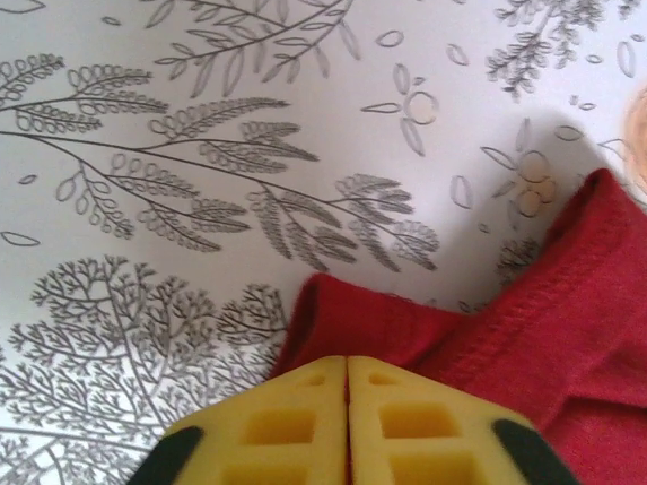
Euclidean distance to the red cloth at pixel <585, 346> from fingertips (cm)	5.9
